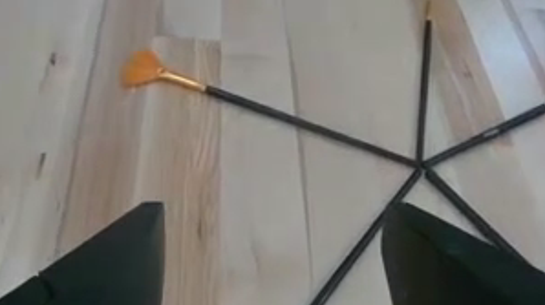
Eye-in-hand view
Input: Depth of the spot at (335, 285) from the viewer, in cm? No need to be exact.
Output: approx. 29 centimetres
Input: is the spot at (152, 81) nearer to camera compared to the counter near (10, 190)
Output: nope
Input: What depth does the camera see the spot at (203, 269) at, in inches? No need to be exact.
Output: approx. 11 inches
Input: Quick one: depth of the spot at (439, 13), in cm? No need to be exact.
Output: approx. 44 centimetres
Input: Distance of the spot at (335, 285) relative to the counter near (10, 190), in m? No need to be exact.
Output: approx. 0.17 metres
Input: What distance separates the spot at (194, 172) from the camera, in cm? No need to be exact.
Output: approx. 31 centimetres
